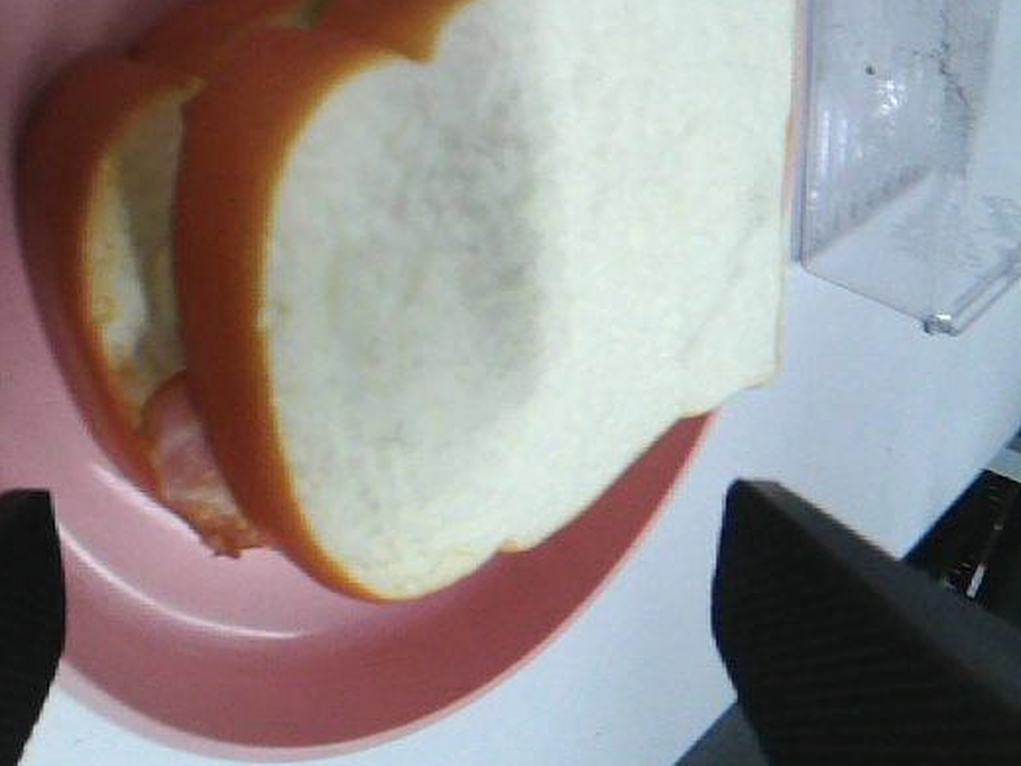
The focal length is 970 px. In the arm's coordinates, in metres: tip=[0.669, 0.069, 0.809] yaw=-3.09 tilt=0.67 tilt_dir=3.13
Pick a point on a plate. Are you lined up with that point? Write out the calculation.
Plate: at (223, 656)
Spot straight below the gripper: (298, 481)
Error right in the picture ≈ 0.007 m (as if seen from straight overhead; perspective puts the point's pixel left of the landing spot)
Error up in the picture ≈ -0.062 m
Picture right, in the arm's axes = (cos(yaw), sin(yaw)) = (cos(-3.09), sin(-3.09)) = (-0.999, -0.052)
Picture up, in the arm's axes = (-sin(yaw), cos(yaw)) = (0.052, -0.999)
Move = error right × picture right + error up × picture up = 0.007 × (-0.999, -0.052) + (-0.062) × (0.052, -0.999) = (-0.010, 0.062) m
Goal = tip + move = (0.669, 0.069) + (-0.010, 0.062) = (0.659, 0.131) m
Distance to move = √((-0.010)² + 0.062²) = 0.063 m
Lined up (within 0.02 m)? 0.063 ≥ 0.02, so no
